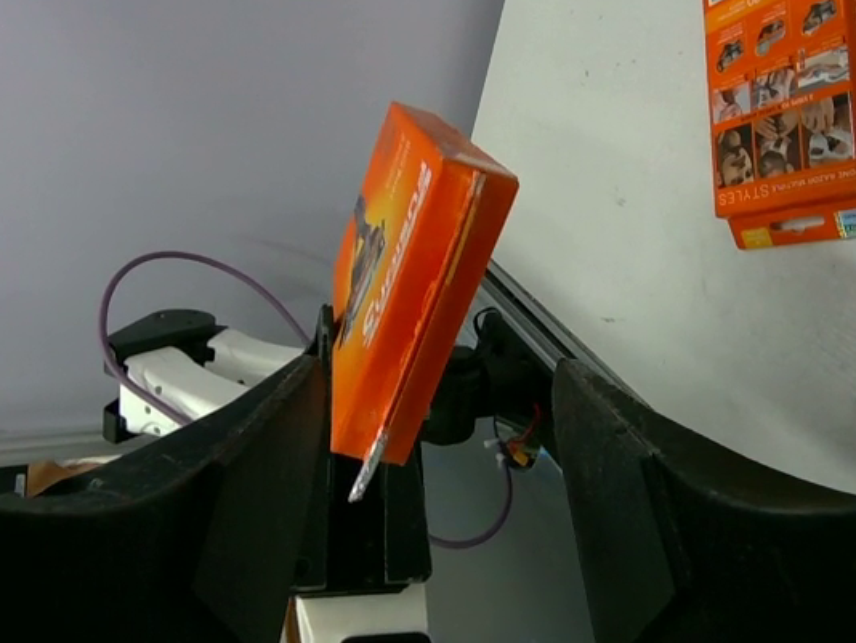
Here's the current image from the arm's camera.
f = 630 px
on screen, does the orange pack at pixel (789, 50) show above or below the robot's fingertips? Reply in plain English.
In the picture, the orange pack at pixel (789, 50) is above the robot's fingertips.
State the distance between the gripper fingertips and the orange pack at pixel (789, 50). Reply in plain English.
The gap between the jaw tips and the orange pack at pixel (789, 50) is about 36 centimeters.
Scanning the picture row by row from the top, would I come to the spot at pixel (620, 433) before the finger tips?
No.
